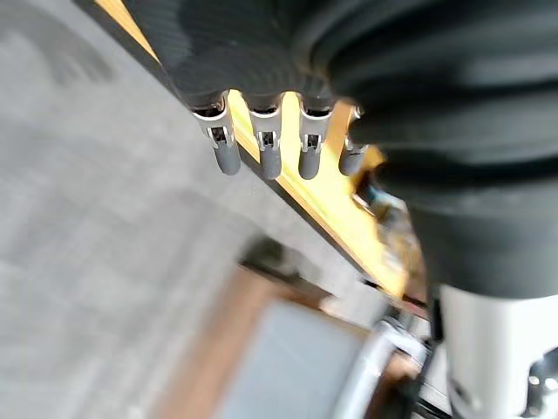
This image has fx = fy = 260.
Please identify which of the point at 93,99 and the point at 210,333 is nearest the camera.
[A] the point at 210,333
[B] the point at 93,99
B
Distance from camera to the point at 464,340: does it exceed 30 millimeters?
[A] No
[B] Yes
B
The point at 264,365: less than 300 millimeters from camera?
[A] Yes
[B] No
B
Which has the lower depth value, the point at 108,68 or the point at 129,340?
[A] the point at 108,68
[B] the point at 129,340
A
Compute the depth of the point at 35,96 in camera coordinates.
[A] 408 millimeters
[B] 276 millimeters
[C] 186 millimeters
[D] 603 millimeters
A
